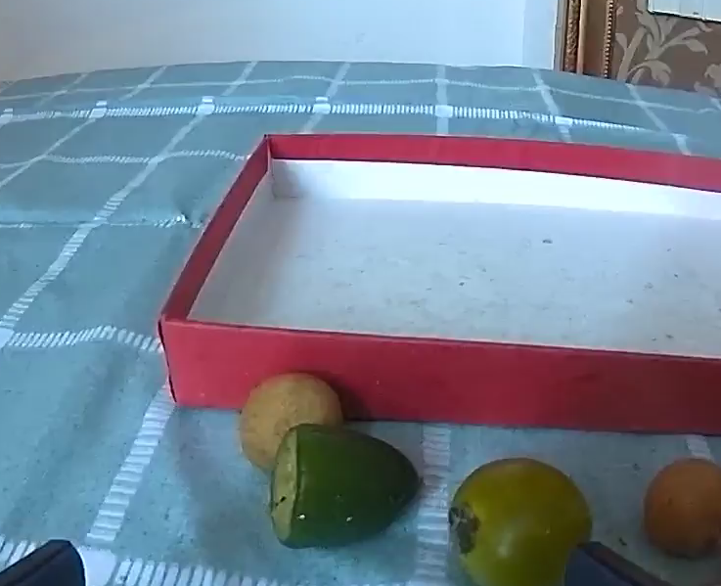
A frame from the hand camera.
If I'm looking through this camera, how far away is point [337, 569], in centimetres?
17.5 centimeters.
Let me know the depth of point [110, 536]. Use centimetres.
18.2 centimeters.
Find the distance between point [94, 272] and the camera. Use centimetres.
31.4 centimeters.
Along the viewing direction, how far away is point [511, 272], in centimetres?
31.0 centimeters.
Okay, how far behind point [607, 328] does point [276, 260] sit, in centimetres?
4.5 centimeters.
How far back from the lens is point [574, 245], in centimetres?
33.4 centimeters.
